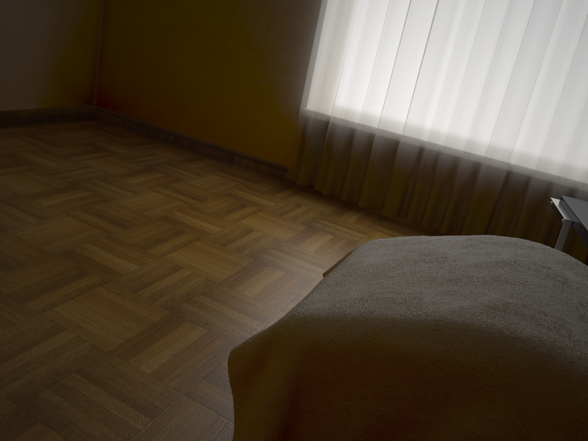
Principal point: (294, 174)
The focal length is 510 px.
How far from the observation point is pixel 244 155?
10.7 ft

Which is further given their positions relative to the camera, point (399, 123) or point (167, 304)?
point (399, 123)

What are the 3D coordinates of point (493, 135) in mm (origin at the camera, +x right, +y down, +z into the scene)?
(974, -193, 2474)

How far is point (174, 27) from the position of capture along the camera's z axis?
3331mm

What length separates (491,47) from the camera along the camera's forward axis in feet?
8.04

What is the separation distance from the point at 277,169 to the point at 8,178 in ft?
4.80

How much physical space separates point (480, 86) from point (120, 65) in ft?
7.97

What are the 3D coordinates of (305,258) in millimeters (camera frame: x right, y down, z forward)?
(50, 356, 2152)

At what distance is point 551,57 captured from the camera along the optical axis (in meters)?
2.35

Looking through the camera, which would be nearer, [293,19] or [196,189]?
[196,189]

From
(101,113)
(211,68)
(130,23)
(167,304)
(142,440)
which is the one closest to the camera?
(142,440)

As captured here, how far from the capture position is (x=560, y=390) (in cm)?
79

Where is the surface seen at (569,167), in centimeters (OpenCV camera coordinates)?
(128, -3, 236)

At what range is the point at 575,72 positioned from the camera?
229cm

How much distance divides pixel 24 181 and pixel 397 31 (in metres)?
1.98

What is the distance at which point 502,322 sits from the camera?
87cm

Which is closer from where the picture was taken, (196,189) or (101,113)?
(196,189)

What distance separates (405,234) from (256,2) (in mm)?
1614

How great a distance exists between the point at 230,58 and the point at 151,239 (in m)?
1.51

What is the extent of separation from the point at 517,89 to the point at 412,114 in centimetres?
51

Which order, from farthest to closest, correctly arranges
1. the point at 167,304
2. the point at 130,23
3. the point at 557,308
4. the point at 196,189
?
the point at 130,23, the point at 196,189, the point at 167,304, the point at 557,308

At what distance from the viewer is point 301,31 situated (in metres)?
2.95

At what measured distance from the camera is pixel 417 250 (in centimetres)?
130
